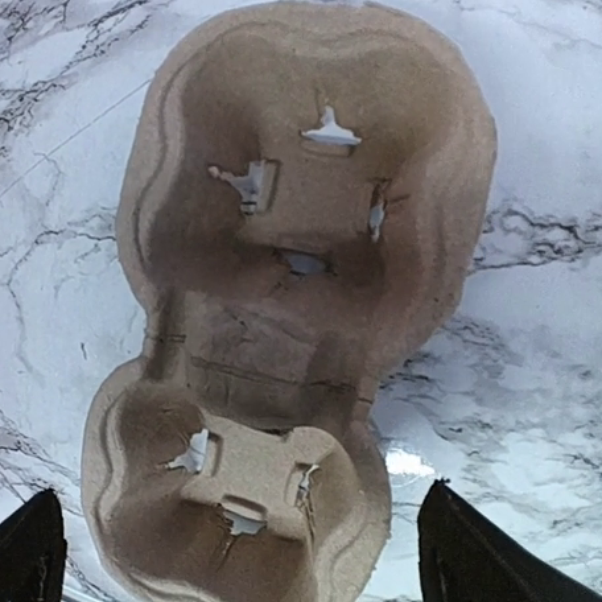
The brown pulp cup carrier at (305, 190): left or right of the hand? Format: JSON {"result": "right"}
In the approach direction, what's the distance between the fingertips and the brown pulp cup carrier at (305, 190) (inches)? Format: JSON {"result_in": 3.8}
